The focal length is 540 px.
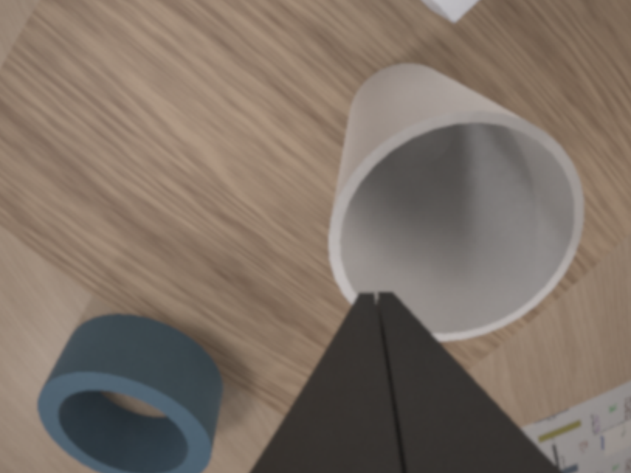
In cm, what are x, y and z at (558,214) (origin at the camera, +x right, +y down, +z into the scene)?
(7.2, -0.5, 14.8)

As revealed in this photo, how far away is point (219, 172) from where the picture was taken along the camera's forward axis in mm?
243

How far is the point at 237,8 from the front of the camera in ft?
0.672

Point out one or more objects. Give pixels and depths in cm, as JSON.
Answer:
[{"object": "cup", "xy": [450, 203], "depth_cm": 20.9}]

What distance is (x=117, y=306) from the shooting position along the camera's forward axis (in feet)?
0.937

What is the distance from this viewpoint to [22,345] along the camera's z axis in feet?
1.007

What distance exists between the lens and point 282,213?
0.254 metres

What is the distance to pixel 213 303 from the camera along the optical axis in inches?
11.12

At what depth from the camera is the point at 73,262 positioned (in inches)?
10.68

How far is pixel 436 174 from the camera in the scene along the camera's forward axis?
0.747ft

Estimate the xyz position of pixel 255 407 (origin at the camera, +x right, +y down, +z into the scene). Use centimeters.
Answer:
(-3.7, 10.8, 32.6)
